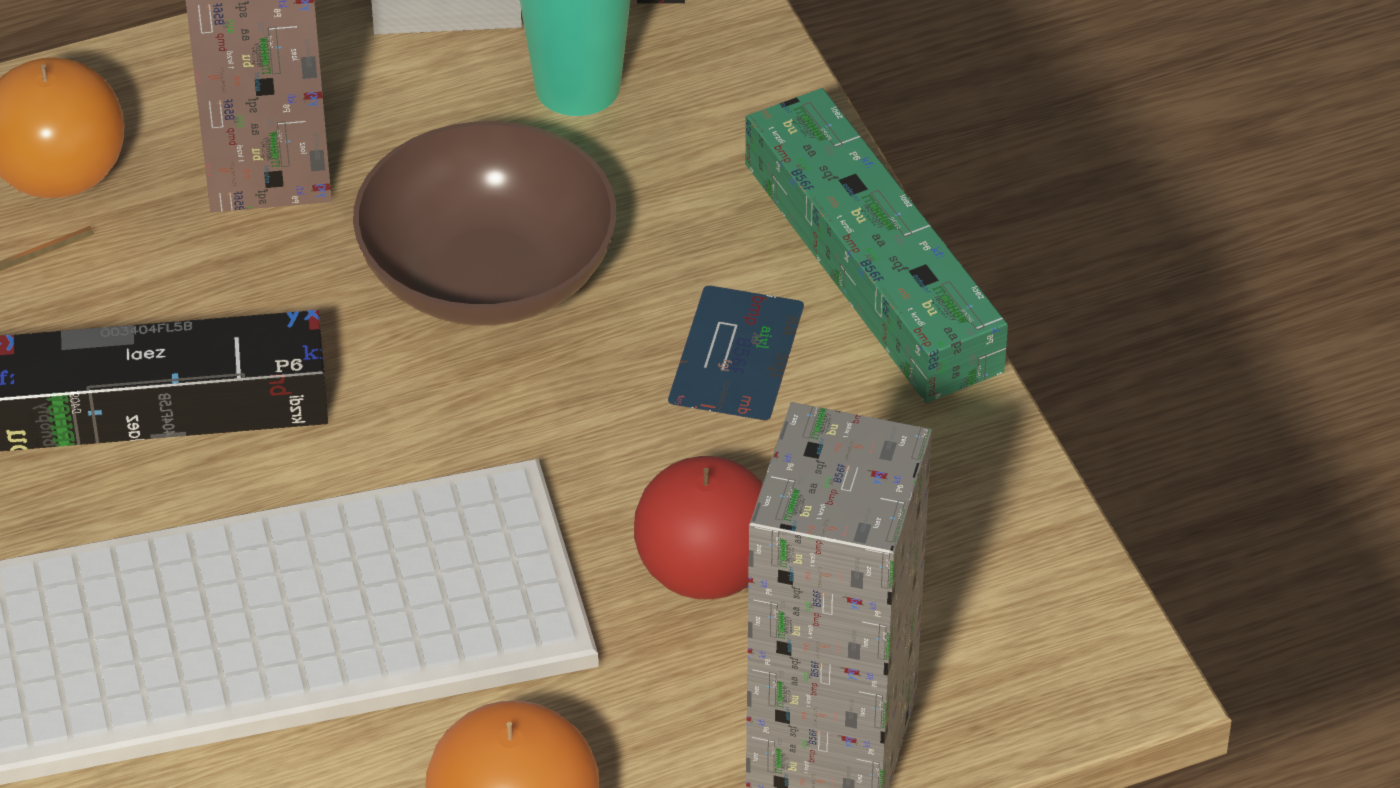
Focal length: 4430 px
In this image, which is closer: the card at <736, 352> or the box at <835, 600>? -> The box.
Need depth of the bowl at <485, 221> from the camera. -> Approx. 7.7 feet.
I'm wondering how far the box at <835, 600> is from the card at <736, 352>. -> Approx. 1.1 feet.
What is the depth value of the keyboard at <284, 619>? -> Approx. 7.0 feet.
